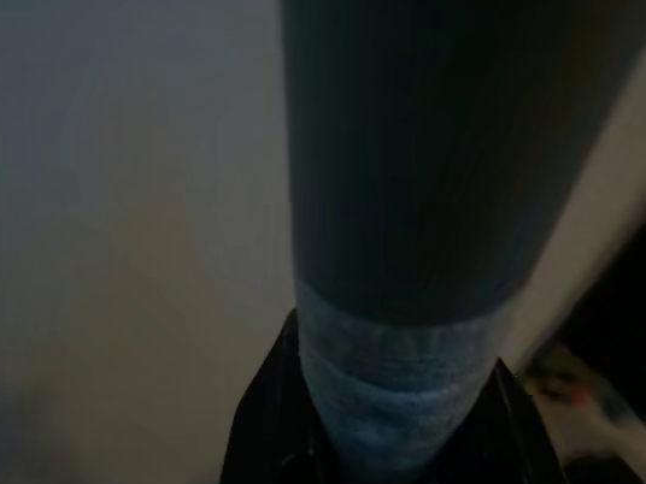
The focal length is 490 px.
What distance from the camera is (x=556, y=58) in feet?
0.138

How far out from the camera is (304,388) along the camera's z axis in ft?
0.227

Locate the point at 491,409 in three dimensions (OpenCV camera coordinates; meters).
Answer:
(0.024, 0.024, 0.067)

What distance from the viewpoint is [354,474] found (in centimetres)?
6.7

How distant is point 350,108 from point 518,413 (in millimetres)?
50

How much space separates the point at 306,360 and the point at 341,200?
24 mm

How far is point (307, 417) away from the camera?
6.6 centimetres

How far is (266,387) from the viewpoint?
0.071 meters

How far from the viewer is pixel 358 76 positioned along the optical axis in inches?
1.79

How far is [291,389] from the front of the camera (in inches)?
2.71

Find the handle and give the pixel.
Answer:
[399, 272]

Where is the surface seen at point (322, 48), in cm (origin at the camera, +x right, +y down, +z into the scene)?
(0.0, -1.8, 4.6)

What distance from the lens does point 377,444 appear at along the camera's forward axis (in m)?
0.062

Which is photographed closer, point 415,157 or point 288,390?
point 415,157

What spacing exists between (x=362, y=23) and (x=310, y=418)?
49 millimetres

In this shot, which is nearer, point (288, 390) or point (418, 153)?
point (418, 153)

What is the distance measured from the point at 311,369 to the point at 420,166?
3.1 centimetres
